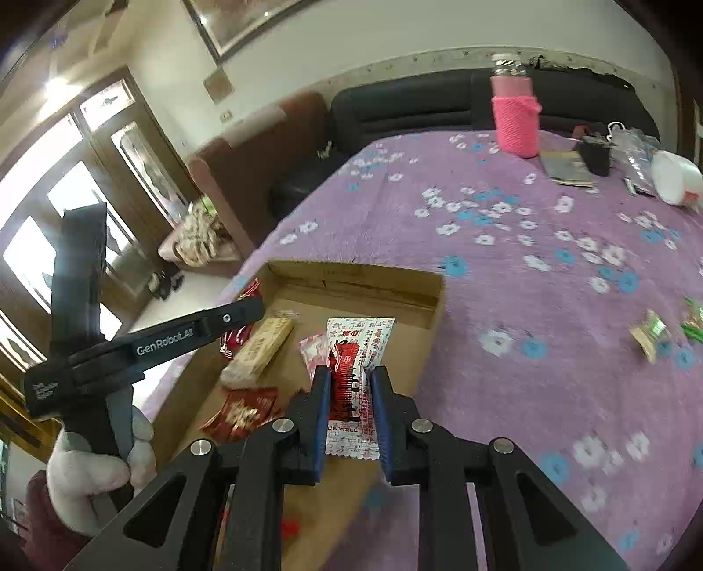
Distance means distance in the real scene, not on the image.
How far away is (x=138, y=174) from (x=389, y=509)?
3.343 metres

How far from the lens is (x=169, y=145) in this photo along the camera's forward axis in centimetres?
221.4

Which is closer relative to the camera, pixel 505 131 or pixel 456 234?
pixel 456 234

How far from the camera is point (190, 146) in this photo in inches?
89.39

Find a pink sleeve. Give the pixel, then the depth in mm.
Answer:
[516,114], 282 mm

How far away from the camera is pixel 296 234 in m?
0.372

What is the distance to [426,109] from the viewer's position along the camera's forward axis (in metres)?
1.050

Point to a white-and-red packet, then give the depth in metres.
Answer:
(358,338), 0.130 metres

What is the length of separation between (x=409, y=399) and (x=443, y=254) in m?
0.201

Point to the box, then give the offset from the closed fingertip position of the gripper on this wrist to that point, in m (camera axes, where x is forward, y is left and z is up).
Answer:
[351, 270], offset (0.114, -0.003, 0.066)

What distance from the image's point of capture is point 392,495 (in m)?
0.142

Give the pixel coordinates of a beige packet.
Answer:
[259, 351]

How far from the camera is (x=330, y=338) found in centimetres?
13.3

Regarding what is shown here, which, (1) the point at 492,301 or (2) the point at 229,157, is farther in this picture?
(2) the point at 229,157

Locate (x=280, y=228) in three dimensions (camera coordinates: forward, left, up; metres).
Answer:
(0.407, 0.106, 0.118)

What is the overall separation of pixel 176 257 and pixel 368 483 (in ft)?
7.584

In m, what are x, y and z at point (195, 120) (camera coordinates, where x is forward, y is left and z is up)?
(1.935, 1.533, 1.853)

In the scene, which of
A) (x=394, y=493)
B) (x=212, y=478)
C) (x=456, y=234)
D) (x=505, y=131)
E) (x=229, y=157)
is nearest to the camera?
(x=212, y=478)

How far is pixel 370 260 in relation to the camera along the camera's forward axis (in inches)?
11.43

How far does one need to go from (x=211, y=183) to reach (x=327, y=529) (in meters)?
1.304

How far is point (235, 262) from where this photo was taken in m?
1.554

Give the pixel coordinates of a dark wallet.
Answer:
[567, 169]
